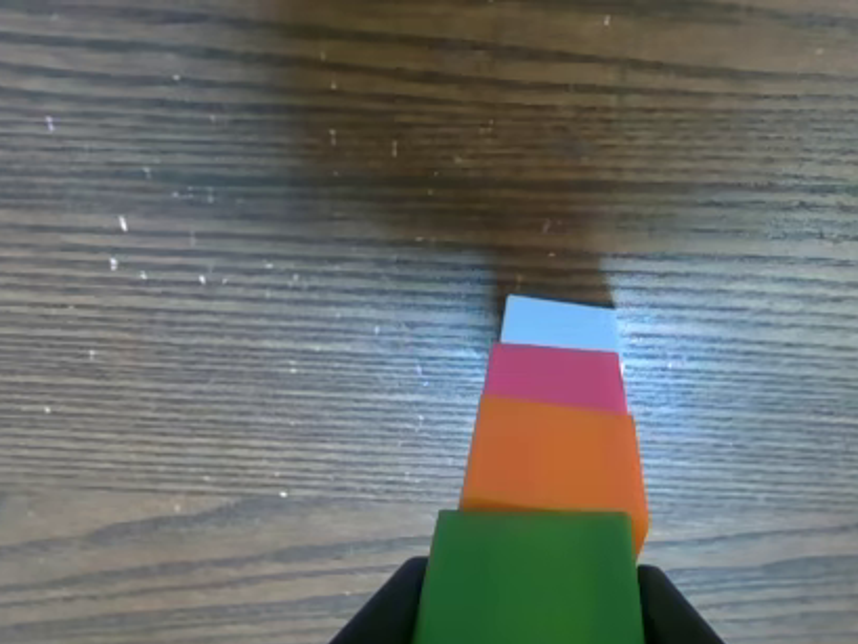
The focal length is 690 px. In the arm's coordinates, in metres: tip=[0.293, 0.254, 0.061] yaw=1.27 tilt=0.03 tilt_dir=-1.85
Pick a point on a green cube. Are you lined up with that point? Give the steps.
Green cube: pixel (529, 598)
Going straight down, the gripper lands at: (543, 359)
Gap right in the picture: about 0.000 m
Gap up in the picture: about 0.014 m (measured parallel to the ground, though from here the point appears below the landing spot)
Picture right, in the arm's axes = (cos(yaw), sin(yaw)) = (cos(1.27), sin(1.27)) = (0.296, 0.955)
Picture up, in the arm's axes = (-sin(yaw), cos(yaw)) = (-0.955, 0.296)
Move = gap right * picture right + gap up * picture up = 0.000 * (0.296, 0.955) + 0.014 * (-0.955, 0.296) = (-0.013, 0.004) m
Goal = tip + move = (0.293, 0.254) + (-0.013, 0.004) = (0.280, 0.258) m
Length of the move = sqrt((-0.013)^2 + 0.004^2) = 0.014 m
Lined up (within 0.02 m)? 0.014 < 0.02, so yes
